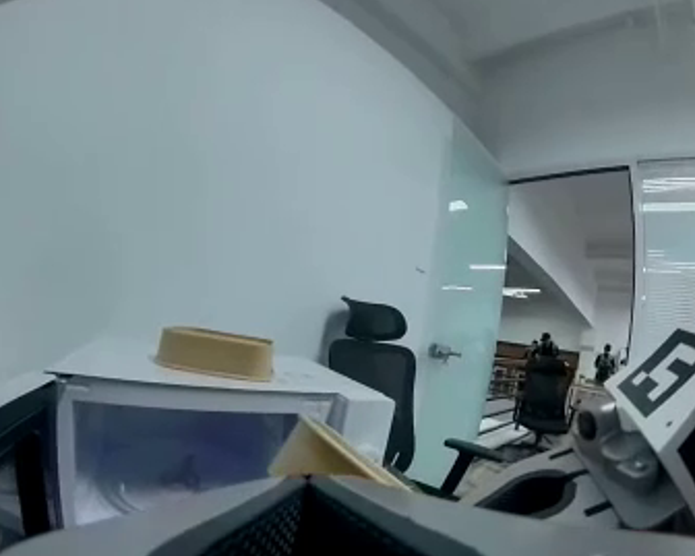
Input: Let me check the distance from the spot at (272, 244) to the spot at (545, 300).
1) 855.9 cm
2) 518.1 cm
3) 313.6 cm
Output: 2
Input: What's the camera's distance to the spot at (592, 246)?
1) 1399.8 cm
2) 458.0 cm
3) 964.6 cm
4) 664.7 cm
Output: 2
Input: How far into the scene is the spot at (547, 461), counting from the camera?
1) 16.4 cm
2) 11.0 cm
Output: 1
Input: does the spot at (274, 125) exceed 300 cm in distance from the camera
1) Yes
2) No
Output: 2
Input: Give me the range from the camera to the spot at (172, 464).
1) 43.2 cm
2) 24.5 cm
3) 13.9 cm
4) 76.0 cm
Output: 1
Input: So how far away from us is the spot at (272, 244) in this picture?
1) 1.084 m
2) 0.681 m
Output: 1
